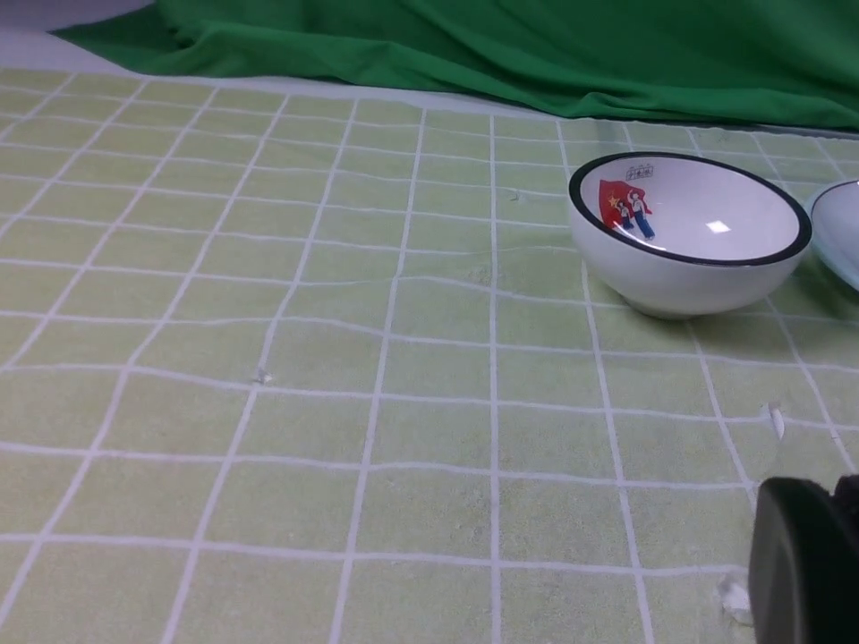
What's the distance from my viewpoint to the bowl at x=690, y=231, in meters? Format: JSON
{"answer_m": 0.419}

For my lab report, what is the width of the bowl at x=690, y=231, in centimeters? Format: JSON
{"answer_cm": 10.7}

